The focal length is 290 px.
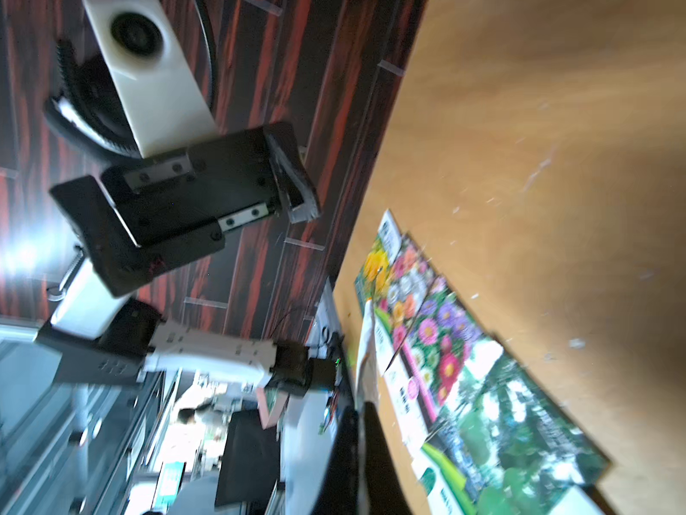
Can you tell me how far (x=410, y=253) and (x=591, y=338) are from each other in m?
0.256

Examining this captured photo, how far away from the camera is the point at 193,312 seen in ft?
2.763

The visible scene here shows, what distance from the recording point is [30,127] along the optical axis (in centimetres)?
61.0

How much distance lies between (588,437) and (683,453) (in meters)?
0.044

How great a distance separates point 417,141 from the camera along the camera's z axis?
0.486 metres

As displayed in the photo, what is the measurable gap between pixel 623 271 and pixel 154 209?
0.297m

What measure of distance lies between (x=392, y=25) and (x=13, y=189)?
2.965ft

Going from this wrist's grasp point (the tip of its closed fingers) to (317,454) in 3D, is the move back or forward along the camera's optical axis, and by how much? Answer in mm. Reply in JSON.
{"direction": "back", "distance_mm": 24}

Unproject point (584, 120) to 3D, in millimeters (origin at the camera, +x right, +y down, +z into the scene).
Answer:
(190, -100, 221)

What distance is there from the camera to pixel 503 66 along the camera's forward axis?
321 mm

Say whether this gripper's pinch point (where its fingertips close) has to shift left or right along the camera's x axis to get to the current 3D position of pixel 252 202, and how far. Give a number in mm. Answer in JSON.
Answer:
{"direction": "left", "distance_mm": 67}

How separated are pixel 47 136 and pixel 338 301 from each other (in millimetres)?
709

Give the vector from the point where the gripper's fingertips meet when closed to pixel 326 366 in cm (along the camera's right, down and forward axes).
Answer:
(-3.4, 15.5, 48.8)

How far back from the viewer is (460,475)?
0.265 meters

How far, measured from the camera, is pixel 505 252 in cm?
26.7

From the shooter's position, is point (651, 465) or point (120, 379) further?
point (120, 379)

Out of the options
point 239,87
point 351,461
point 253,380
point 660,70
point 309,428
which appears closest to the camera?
point 351,461

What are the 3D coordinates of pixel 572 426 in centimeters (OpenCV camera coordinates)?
(15.2, 10.5, 18.7)

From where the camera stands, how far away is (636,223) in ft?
0.580

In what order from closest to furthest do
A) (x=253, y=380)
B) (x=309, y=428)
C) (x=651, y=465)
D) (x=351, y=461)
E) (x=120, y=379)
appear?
(x=351, y=461) → (x=651, y=465) → (x=120, y=379) → (x=253, y=380) → (x=309, y=428)

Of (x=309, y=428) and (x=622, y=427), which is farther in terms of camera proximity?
(x=309, y=428)

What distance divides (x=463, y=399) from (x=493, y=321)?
0.256 feet

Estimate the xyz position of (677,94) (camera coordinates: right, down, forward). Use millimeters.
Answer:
(204, -93, 169)

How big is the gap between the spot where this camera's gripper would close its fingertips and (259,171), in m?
0.163

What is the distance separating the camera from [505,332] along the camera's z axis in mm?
250

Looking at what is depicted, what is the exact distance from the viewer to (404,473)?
1.122ft
